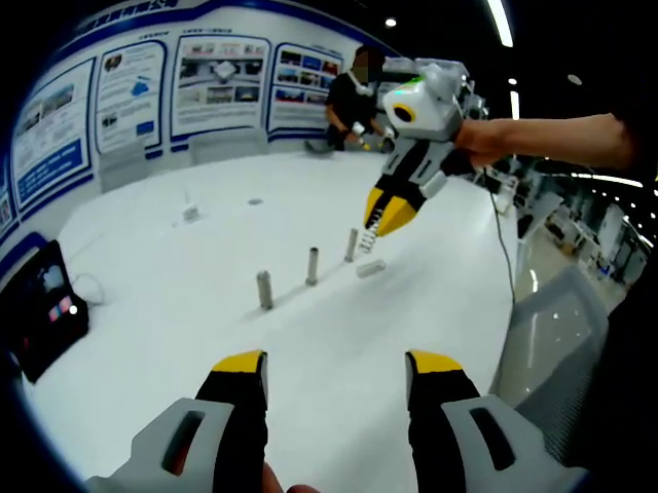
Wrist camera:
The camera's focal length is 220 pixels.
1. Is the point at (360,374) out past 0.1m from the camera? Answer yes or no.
yes
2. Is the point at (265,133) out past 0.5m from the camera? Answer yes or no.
yes
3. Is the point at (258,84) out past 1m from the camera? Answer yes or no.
yes
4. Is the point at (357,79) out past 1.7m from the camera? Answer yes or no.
no
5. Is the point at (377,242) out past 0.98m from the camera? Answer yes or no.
no
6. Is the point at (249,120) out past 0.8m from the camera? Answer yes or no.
yes
